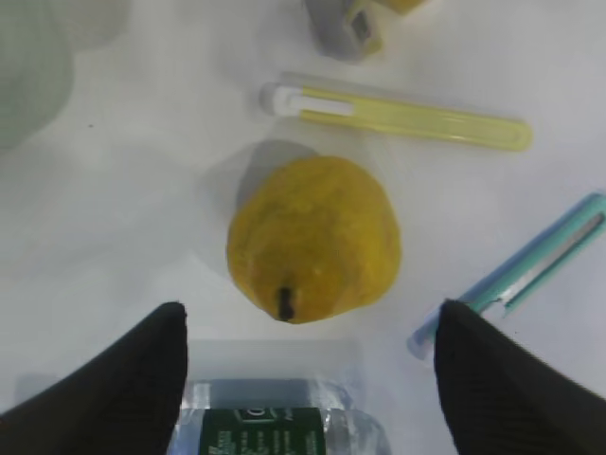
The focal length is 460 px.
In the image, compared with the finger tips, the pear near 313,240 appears higher.
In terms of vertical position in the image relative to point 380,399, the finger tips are further up.
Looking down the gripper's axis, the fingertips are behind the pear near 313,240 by 41mm.
